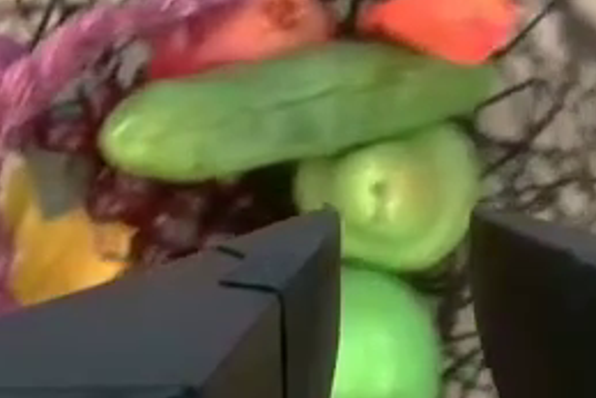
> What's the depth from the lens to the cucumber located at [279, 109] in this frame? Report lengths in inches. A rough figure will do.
10 inches
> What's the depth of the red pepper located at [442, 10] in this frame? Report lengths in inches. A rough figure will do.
10 inches
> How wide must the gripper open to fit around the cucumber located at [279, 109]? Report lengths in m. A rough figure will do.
0.04 metres
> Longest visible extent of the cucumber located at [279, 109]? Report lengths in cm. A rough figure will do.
15 centimetres
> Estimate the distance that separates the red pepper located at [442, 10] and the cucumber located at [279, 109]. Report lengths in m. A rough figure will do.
0.07 metres
